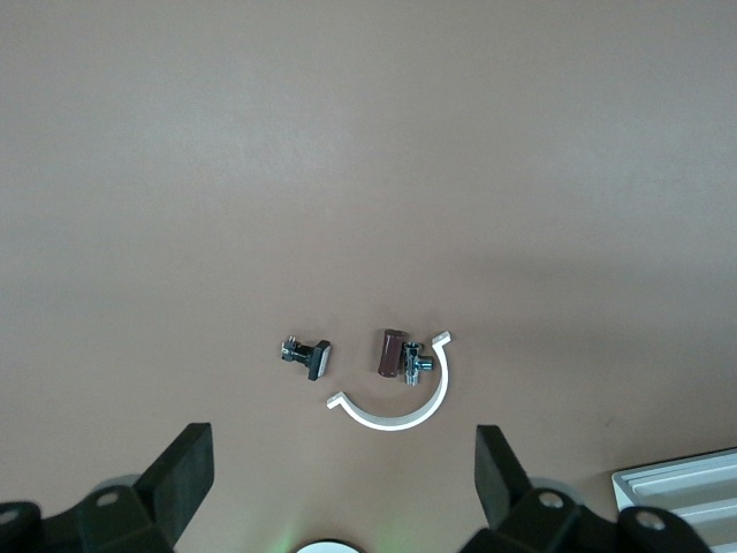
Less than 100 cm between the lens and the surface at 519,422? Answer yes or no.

yes

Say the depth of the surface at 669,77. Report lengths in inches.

21.4 in

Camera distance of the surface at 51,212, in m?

0.617 m

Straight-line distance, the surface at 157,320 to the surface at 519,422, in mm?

543 mm

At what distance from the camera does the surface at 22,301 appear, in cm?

64.4 cm

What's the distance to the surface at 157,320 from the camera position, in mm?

640 mm

